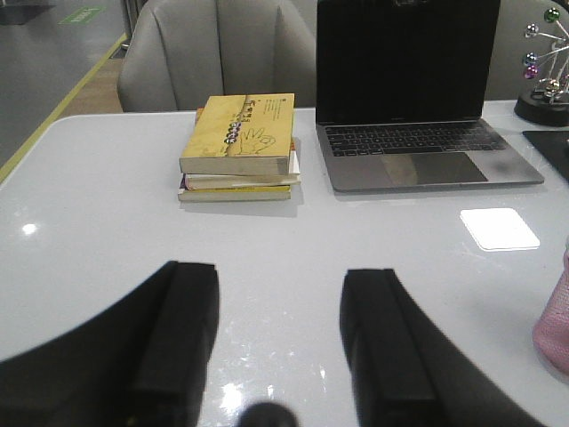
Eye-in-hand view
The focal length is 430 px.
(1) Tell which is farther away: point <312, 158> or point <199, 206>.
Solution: point <312, 158>
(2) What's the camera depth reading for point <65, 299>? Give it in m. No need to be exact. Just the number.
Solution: 0.46
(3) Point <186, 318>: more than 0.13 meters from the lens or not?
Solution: Nope.
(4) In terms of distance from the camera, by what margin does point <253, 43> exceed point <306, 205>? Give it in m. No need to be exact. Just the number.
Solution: 0.46
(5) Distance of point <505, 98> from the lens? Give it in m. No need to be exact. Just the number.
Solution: 1.00
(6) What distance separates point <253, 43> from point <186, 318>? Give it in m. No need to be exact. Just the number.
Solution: 1.03
